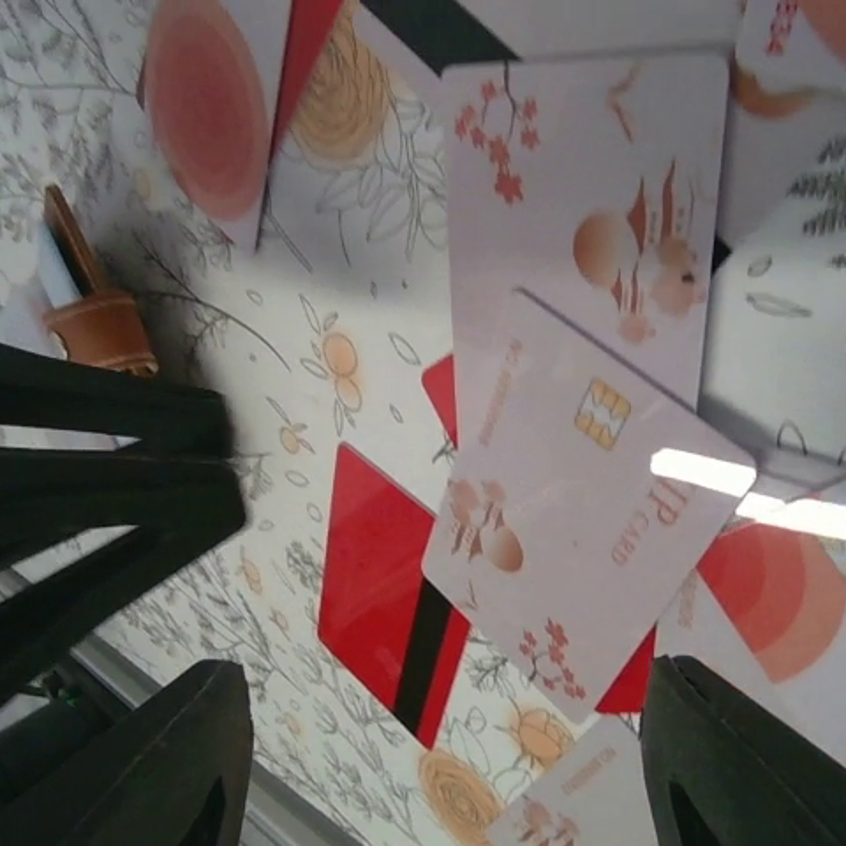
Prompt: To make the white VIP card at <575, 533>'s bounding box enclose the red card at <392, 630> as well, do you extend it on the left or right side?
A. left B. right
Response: A.

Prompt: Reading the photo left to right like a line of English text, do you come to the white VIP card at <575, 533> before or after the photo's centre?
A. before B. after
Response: B.

